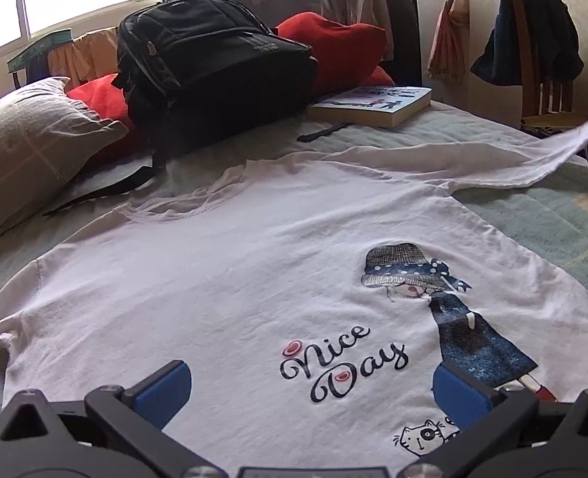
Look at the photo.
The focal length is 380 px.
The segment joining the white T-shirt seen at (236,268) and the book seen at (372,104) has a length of 0.529 metres.
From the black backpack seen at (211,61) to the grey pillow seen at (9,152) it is 0.398 metres.
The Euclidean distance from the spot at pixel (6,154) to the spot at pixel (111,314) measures 0.492 metres.
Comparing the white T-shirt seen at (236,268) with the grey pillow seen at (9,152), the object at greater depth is the grey pillow.
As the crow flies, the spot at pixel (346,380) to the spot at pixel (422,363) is 0.048 metres.
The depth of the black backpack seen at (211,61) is 0.563 metres.
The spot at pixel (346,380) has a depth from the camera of 0.208 metres.
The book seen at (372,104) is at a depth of 0.705 metres.
